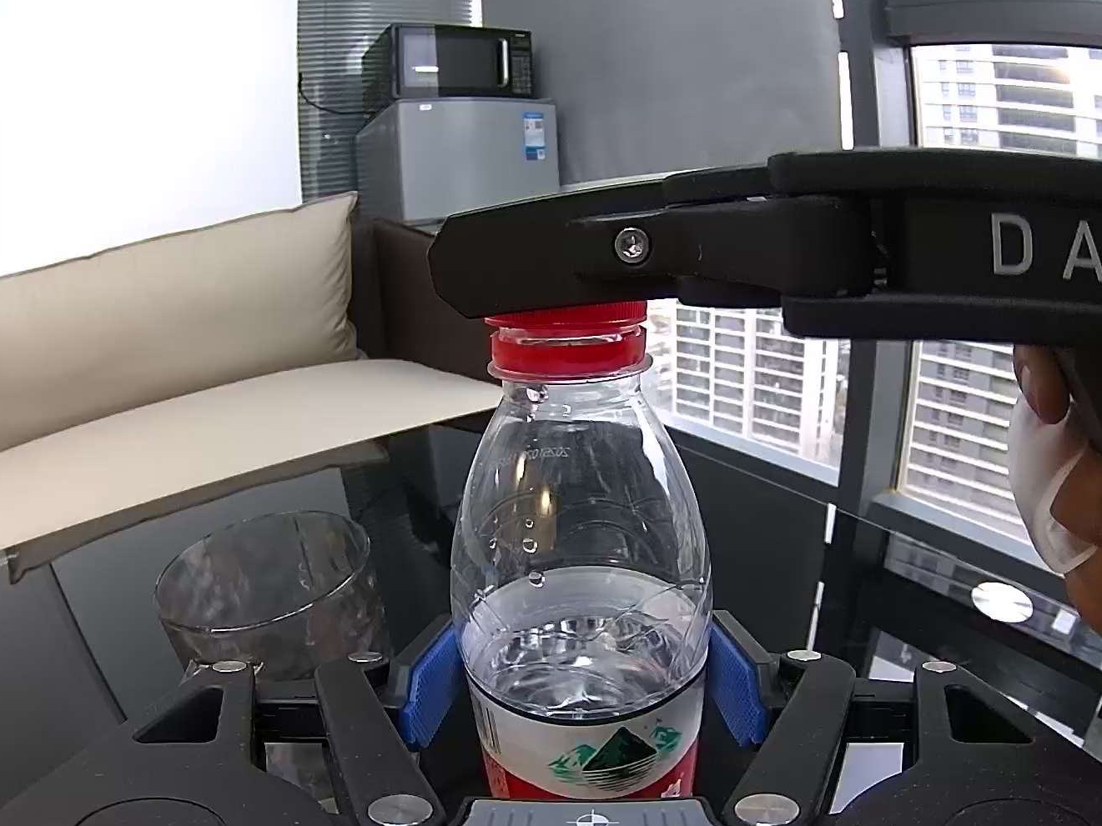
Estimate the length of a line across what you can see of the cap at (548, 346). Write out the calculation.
Physical size ~ 3.1 cm
Opposite edges: (490, 353), (645, 337)
Apparent size = sqrt((645 - 490)**2 + (353 - 337)**2) = 156 px
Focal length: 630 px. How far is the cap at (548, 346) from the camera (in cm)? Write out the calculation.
Distance from the camera = focal length * physical size / apparent size = 630 * 3.1 / 156 = 12.5 cm
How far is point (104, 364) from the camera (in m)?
0.951
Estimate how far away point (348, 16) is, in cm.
158.5
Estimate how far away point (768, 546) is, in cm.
39.2
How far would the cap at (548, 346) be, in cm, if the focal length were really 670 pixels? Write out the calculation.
Distance from the camera = focal length * physical size / apparent size = 670 * 3.1 / 156 = 13.3 cm
